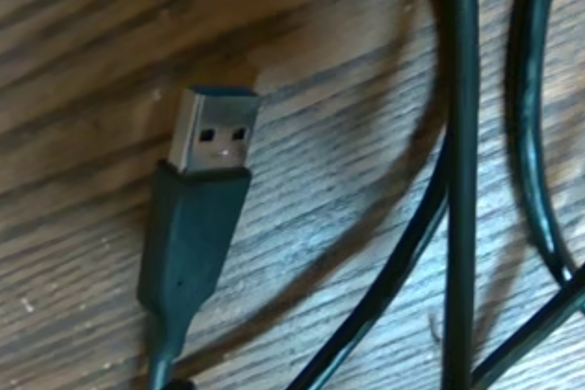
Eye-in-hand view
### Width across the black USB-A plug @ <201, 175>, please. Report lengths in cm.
1.3 cm.

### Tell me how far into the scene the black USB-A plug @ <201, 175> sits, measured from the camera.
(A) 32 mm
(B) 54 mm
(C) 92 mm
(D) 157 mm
C

